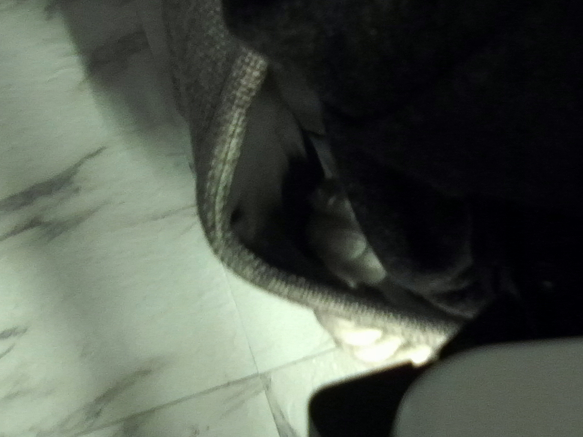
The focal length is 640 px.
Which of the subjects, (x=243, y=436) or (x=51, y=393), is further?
(x=243, y=436)

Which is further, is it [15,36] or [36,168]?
[36,168]

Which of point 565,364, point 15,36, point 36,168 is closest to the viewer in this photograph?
point 565,364

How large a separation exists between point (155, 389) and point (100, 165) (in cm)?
11.8

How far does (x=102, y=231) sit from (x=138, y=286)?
32 mm

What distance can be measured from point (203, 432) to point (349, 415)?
25.7 cm

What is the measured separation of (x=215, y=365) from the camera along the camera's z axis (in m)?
0.323

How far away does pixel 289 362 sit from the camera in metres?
0.331

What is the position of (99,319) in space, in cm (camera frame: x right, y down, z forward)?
(-8.6, 4.5, 29.8)

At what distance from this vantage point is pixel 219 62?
154 millimetres

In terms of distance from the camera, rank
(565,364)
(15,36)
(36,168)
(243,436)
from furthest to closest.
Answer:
(243,436), (36,168), (15,36), (565,364)

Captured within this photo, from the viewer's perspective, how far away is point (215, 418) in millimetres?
337

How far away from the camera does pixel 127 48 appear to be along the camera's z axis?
251 millimetres

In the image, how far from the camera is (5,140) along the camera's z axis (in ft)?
0.842

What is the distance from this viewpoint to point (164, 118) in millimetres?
266

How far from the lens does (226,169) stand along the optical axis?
16.0 cm

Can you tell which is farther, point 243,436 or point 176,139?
point 243,436

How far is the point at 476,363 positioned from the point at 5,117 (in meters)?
0.225

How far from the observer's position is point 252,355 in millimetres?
324

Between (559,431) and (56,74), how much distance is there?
22.8 centimetres

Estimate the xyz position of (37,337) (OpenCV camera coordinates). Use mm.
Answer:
(-113, 53, 296)

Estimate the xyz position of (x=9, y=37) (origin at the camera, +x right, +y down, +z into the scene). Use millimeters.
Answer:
(-103, -66, 241)

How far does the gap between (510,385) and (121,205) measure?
0.225 meters
